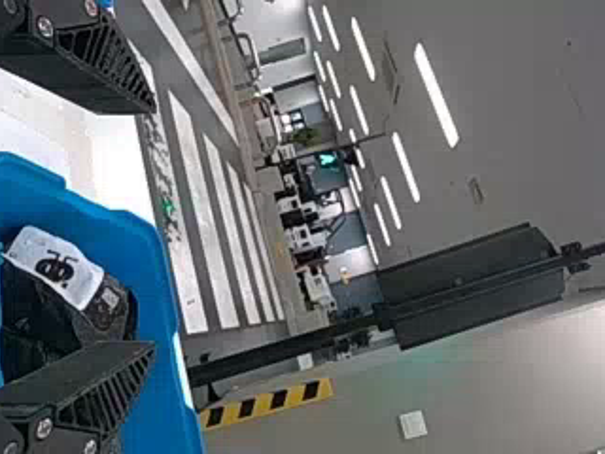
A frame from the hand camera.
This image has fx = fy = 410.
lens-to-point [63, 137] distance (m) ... 0.47
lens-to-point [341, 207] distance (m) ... 8.67
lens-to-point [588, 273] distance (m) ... 2.82
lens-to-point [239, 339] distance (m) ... 3.68
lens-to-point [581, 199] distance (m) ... 2.75
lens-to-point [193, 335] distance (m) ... 2.68
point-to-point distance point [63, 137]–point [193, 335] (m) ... 2.39
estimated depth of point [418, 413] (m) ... 2.19
